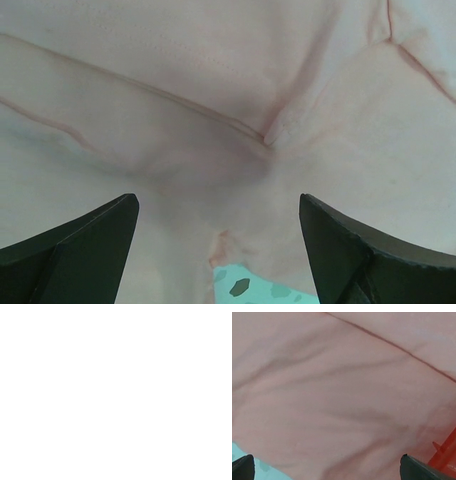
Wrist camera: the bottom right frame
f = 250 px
How far forward until the jaws are level with the red bin @ (442,459)? I need it in centimetres.
1.7 centimeters
How far left or right should I steer the arm to line up with the red bin @ (442,459)? I need it in centimetres.
right 8.3 centimeters
